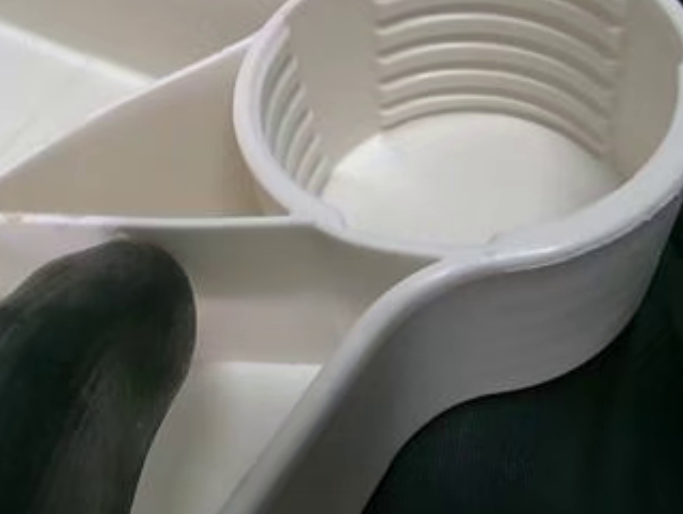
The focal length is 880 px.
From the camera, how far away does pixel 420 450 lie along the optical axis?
0.358ft

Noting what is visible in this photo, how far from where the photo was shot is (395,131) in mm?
138

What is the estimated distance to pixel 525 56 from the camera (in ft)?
0.42

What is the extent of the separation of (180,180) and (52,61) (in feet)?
0.19

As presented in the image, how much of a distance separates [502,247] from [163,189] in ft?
0.19

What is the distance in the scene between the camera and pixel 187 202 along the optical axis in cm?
12.6

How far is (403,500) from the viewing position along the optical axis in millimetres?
107

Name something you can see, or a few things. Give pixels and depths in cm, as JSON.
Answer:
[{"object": "threaded round socket", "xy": [478, 108], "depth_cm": 13.8}]

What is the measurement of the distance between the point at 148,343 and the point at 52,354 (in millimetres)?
15

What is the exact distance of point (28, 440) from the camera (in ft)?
0.21

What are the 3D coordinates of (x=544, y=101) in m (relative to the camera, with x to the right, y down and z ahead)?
(0.031, -0.024, 0.132)

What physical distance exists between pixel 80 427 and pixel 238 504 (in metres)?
0.02

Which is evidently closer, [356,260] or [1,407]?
[1,407]

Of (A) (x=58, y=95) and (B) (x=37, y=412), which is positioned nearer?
(B) (x=37, y=412)

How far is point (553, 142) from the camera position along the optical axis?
0.13m

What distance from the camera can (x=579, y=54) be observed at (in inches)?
4.84

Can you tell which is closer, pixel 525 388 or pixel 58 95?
pixel 525 388

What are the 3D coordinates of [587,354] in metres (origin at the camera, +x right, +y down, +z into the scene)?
(0.029, 0.012, 0.104)
